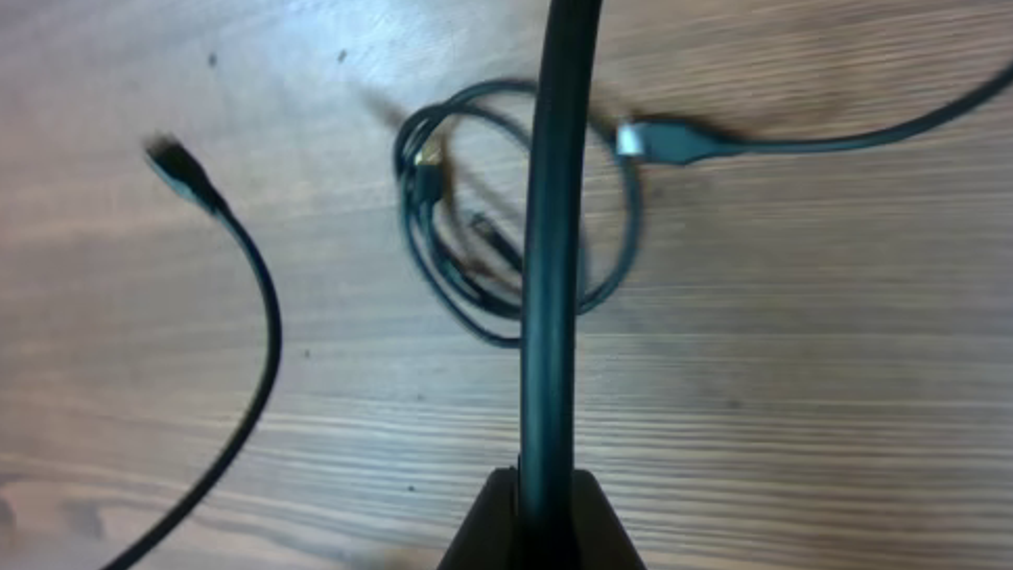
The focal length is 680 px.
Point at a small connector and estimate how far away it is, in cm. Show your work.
Location: (661, 140)
Opposite edges: (617, 141), (732, 141)
Size in pixels = 732 - 617 = 115 px
True size ≈ 5.0 cm
Distance from the camera = focal length × true size / size in pixels = 680 × 5.0 / 115 = 29.6 cm
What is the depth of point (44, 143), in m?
0.43
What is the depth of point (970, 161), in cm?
26.7
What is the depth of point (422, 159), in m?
0.35
